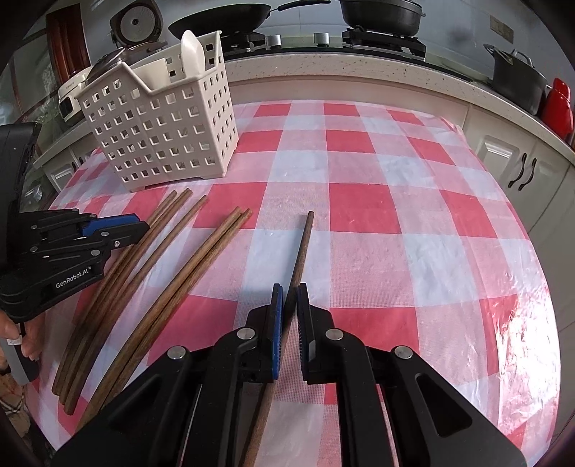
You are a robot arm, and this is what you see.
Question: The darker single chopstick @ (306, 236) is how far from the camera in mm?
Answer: Maybe 157 mm.

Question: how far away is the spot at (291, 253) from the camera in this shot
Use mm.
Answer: That's 154 mm.

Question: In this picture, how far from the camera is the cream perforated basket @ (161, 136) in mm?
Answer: I'd say 170 mm.

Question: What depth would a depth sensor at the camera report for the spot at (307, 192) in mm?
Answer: It's 191 mm away.

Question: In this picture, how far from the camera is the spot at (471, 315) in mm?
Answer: Estimated at 108 mm.

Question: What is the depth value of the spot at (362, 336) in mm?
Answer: Depth: 114 mm.

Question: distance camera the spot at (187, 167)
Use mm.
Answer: 202 mm from the camera.

